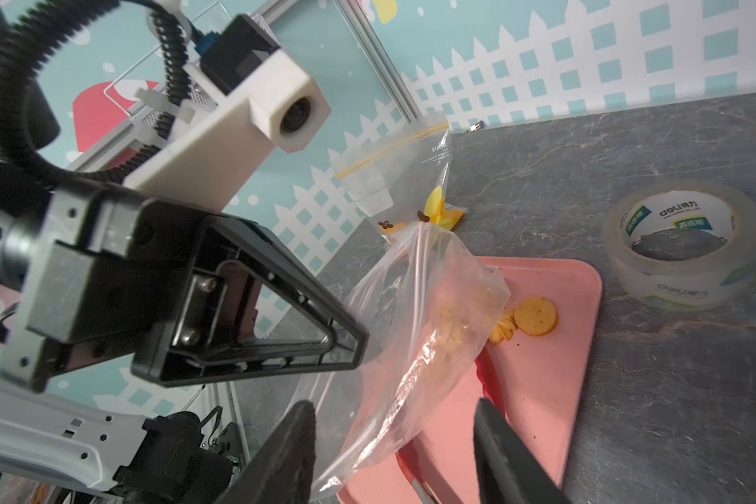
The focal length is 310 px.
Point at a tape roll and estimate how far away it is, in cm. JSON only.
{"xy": [695, 284], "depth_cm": 23.8}
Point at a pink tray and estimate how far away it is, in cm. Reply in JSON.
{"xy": [542, 364], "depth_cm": 29.8}
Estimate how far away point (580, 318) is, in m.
0.30
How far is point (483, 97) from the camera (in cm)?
66.4
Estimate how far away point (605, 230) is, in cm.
29.7
